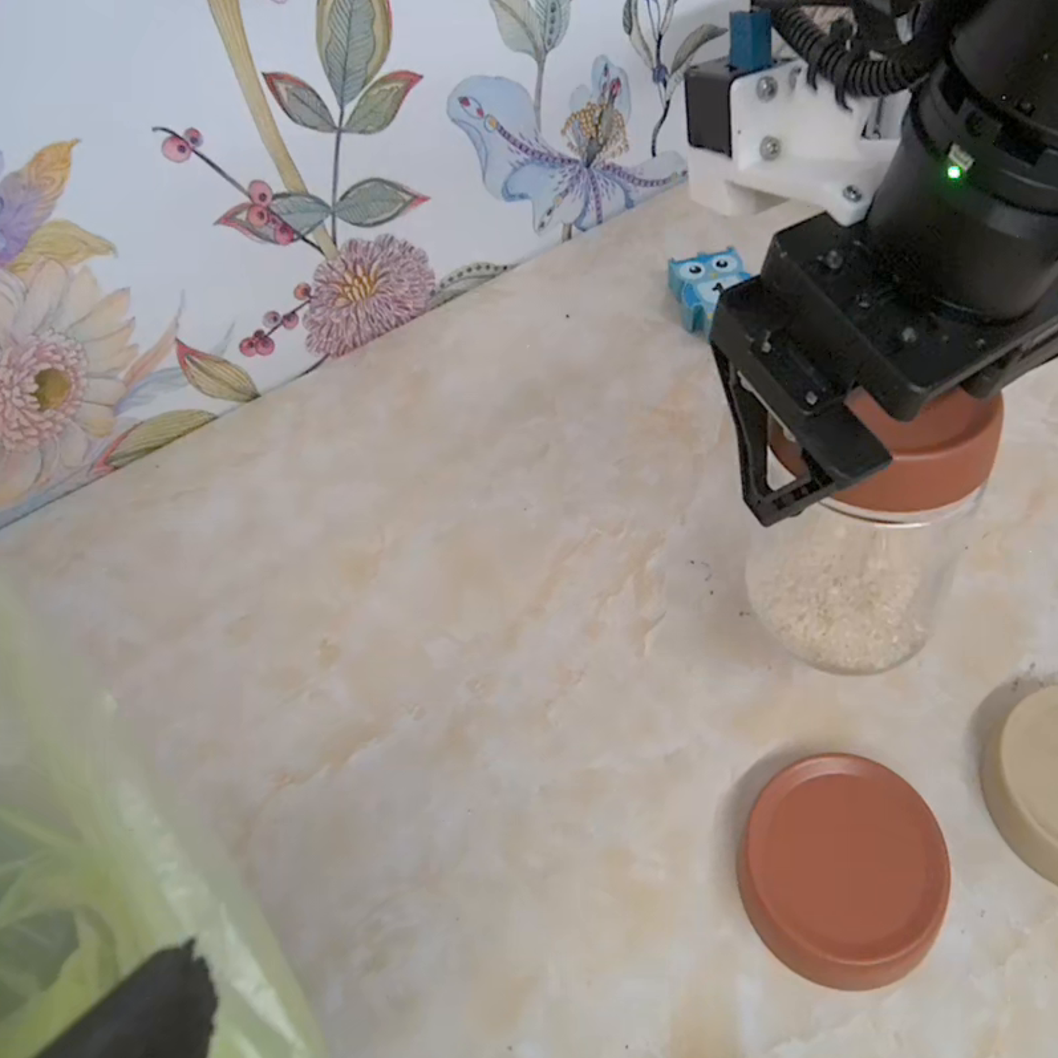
camera-nearest of the jar near (872, 564) and the small blue owl block: The jar.
width across the lid near (846, 852): 80 millimeters.
camera-to-lid near (846, 852) distance: 354 millimeters.
